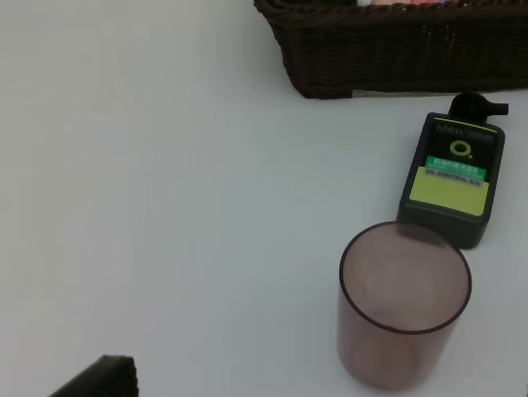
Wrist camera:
Laterally, the cup lies away from the gripper tips by 5cm to the right.
Laterally, the dark basket at (499, 40) lies away from the gripper tips by 15cm to the right.
Depth-wise, along the approach, the dark basket at (499, 40) lies in front of the fingers by 40cm.
